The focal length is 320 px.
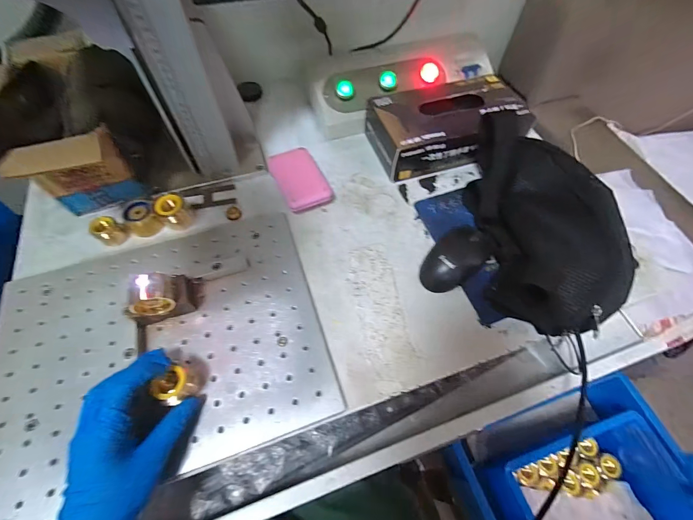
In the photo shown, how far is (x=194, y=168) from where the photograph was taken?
0.46m

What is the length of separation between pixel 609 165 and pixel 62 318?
99.7 centimetres

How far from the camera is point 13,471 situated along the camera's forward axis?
0.29 metres

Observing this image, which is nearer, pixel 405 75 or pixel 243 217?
pixel 243 217

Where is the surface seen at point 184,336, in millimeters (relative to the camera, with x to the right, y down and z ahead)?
(-181, 86, 356)

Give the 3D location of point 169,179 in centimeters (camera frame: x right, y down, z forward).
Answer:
(-25.7, -11.7, 46.1)

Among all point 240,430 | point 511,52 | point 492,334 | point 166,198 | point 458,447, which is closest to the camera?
point 240,430

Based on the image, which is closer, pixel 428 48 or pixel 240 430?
pixel 240 430

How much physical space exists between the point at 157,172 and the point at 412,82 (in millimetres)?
423

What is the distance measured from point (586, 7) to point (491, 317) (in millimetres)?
742

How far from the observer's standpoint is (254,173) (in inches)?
18.92

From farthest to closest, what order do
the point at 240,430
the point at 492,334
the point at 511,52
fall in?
the point at 511,52
the point at 492,334
the point at 240,430

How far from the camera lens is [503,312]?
38.1 centimetres

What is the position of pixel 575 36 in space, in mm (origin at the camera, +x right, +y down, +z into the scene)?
(509, -498, 707)

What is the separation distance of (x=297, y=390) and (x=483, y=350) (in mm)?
212

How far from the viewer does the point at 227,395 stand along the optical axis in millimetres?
325

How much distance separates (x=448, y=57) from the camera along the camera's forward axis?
1.814 feet

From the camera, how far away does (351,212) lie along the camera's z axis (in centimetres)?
45.6

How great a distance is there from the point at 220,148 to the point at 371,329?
321mm

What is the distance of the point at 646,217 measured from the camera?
1.944ft

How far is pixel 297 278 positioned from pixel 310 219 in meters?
0.09

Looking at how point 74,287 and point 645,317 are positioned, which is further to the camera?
point 645,317

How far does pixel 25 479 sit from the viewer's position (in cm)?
28.4
